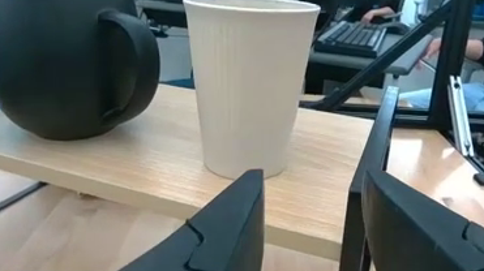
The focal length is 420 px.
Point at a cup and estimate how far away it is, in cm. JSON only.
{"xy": [252, 33], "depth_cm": 22.1}
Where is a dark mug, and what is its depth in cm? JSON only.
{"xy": [72, 60], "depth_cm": 25.8}
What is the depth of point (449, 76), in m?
0.761
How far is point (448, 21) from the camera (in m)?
0.728
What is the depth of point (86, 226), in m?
0.451
